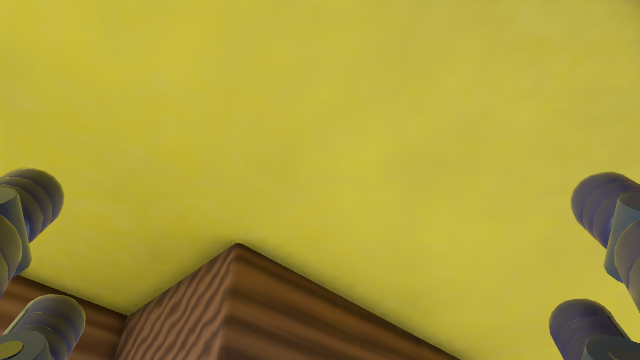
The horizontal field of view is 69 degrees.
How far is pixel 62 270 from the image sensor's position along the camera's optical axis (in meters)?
0.82

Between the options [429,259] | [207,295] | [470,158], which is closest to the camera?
[470,158]

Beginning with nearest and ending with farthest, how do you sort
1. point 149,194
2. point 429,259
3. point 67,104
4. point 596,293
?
1. point 67,104
2. point 149,194
3. point 429,259
4. point 596,293

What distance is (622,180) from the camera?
0.435ft

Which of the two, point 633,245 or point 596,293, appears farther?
point 596,293

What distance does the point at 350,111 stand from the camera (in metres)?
0.56

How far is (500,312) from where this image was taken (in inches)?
36.16

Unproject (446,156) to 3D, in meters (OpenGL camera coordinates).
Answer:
(0.167, 0.031, -0.615)

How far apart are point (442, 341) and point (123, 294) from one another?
26.20 inches

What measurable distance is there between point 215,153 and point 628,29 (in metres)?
0.49

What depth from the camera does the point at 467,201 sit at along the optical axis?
679 mm

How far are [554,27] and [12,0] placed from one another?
54.9cm

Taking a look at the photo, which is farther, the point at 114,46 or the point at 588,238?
the point at 588,238

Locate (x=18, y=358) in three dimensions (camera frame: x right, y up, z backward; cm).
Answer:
(-8.1, -4.8, -12.5)

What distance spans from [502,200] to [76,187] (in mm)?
613

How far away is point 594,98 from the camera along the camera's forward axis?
1.788 ft

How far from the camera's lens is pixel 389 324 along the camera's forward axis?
941 millimetres

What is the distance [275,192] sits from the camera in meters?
0.67

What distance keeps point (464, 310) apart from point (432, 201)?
1.133 ft

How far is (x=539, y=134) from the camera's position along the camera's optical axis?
1.921 feet

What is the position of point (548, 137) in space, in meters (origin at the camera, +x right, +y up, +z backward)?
(0.289, 0.054, -0.589)

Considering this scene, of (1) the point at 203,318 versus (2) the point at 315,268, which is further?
(2) the point at 315,268

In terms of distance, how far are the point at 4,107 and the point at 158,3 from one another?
0.26 meters
